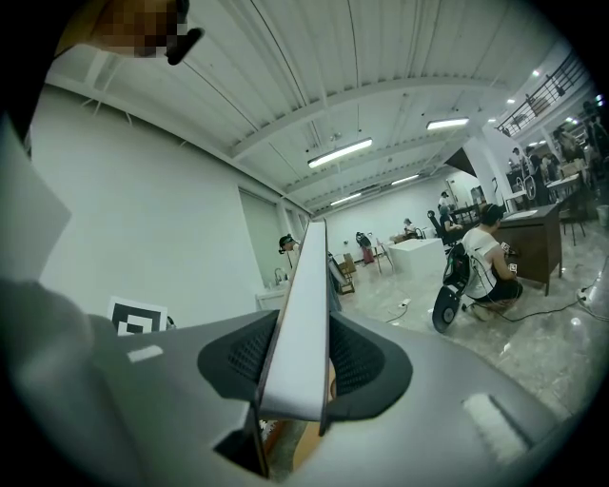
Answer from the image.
Straight-line distance, the point at (278, 192) to the point at (367, 287)? Use m. Just the number. -> 3.15
The point at (413, 324) is how far from the point at (419, 305)? Use m. Just the number. -> 0.41
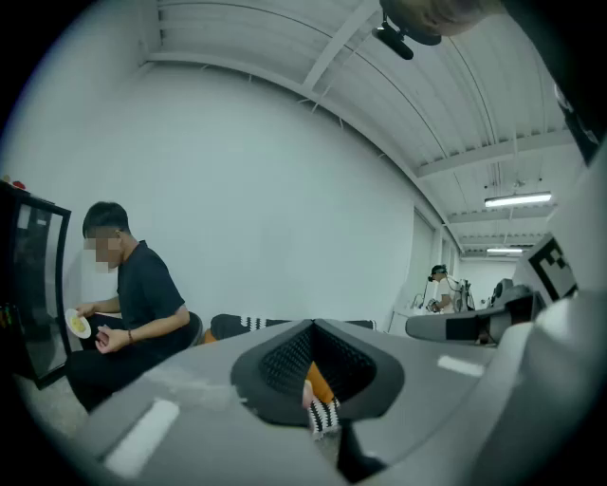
Straight-line distance, the point at (189, 195) to the point at (258, 264)? Use m. Just the number. -> 0.67
The point at (249, 194) is how far from the point at (338, 288)? Use m. Just the number. -> 1.04
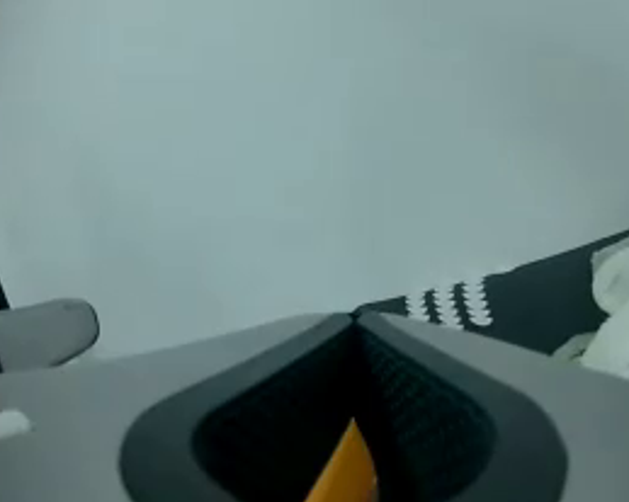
Straight-line distance, the point at (350, 23) to the point at (98, 47)? Use m. Just the number. -> 0.84
The point at (537, 6) is how far from the point at (491, 294)? Use m. Just the number. -> 0.59
